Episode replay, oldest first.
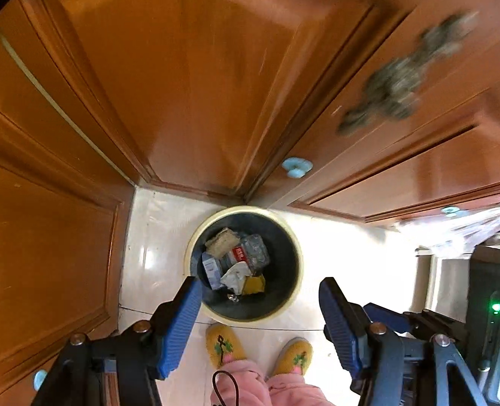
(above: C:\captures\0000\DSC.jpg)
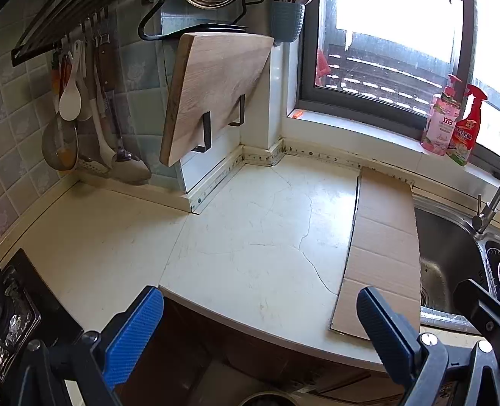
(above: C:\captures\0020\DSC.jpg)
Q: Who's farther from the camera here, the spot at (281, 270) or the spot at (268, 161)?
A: Farther: the spot at (268, 161)
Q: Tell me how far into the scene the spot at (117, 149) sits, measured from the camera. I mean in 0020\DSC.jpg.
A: 452 millimeters from the camera.
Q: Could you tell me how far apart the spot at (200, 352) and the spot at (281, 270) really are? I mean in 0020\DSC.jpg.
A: That's roughly 565 millimeters.
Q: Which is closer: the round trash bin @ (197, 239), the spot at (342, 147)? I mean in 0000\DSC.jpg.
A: It looks like the spot at (342, 147) is nearer.
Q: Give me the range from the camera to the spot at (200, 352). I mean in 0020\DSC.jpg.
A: Somewhere near 699 millimeters.
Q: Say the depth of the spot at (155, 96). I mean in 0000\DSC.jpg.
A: It's roughly 208 millimeters from the lens.
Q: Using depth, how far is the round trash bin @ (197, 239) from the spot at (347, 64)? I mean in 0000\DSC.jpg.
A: Best guess: 393 millimeters.
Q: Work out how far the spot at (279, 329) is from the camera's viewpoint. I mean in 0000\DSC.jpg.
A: Maybe 651 millimeters.
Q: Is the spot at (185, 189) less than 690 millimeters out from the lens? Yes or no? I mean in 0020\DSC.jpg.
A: yes
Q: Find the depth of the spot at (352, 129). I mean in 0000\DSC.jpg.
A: Its depth is about 199 millimeters.
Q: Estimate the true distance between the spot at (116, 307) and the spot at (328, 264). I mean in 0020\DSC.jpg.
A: About 392 millimeters.
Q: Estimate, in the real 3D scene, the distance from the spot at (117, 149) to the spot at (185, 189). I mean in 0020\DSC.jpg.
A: Just about 185 millimeters.
